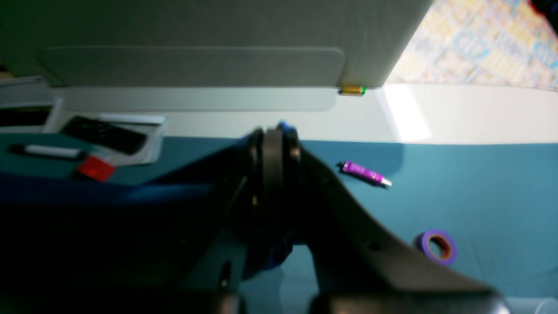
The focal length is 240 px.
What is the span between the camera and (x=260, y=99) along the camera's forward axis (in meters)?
0.493

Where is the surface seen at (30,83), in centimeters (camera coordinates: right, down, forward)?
(-48.6, -14.5, 45.9)

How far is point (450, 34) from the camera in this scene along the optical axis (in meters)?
0.628

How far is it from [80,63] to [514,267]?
0.806 m

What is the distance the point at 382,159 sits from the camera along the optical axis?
0.445 m

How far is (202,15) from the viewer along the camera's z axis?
35.6 cm

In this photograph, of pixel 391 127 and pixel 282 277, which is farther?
pixel 391 127

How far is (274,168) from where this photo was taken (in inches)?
3.85

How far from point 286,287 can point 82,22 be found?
0.499 m

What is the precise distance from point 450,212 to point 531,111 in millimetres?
346

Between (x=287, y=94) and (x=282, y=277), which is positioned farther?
(x=287, y=94)

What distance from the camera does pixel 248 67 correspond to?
1.474 feet

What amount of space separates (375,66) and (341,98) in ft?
0.287

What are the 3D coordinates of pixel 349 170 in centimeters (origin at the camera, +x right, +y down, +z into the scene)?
(12.5, 2.3, 42.3)

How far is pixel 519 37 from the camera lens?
0.640m

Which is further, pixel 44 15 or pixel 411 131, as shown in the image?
pixel 411 131

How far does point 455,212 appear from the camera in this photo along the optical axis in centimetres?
40.6

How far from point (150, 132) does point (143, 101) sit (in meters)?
0.077

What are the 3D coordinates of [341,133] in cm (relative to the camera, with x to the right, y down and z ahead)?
(12.2, -4.7, 46.6)

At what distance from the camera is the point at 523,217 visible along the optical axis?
0.407 m

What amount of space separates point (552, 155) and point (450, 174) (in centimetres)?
23.9
